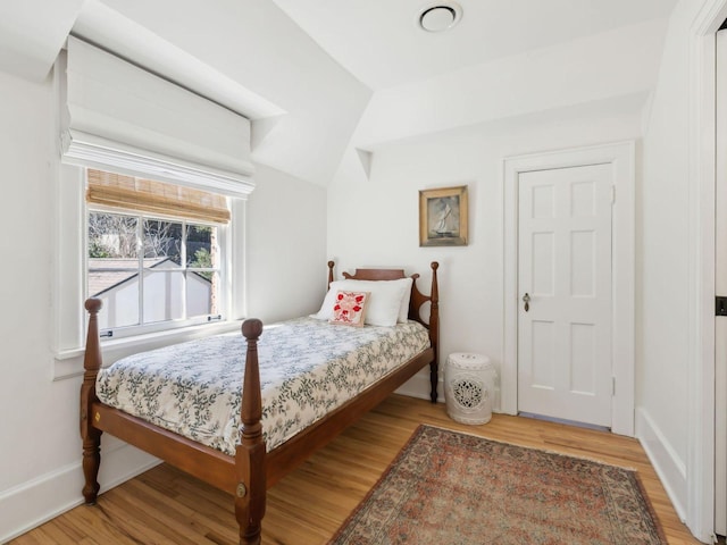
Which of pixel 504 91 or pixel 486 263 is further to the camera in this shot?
pixel 486 263

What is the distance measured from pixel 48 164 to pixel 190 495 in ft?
5.82

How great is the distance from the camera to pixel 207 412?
52.9 inches

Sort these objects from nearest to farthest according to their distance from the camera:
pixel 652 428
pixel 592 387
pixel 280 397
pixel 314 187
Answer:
1. pixel 280 397
2. pixel 652 428
3. pixel 592 387
4. pixel 314 187

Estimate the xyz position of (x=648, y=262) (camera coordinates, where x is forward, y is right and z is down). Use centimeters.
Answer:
(227, 182, -6)

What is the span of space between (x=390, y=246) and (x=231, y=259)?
1420mm

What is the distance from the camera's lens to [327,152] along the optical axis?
10.5 feet

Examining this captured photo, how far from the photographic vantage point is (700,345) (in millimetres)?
1488

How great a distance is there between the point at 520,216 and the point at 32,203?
297cm

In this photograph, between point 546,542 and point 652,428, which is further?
point 652,428

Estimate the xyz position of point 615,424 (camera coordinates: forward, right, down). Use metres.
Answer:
(2.46, 1.74, 1.05)

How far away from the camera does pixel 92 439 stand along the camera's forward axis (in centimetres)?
171

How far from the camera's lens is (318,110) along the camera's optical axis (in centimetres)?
269

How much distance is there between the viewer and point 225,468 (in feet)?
4.14

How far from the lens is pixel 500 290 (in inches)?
110

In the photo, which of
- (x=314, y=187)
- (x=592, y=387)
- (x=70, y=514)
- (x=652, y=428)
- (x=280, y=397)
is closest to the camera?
(x=280, y=397)

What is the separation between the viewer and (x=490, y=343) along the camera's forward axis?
2.88 metres

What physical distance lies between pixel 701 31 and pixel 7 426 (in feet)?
11.3

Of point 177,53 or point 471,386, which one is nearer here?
point 177,53

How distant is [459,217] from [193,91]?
6.94 feet

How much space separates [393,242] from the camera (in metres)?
3.31

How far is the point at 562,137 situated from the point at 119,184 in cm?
295

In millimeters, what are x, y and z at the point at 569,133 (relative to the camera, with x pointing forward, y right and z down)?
(2594, 1507, -1017)
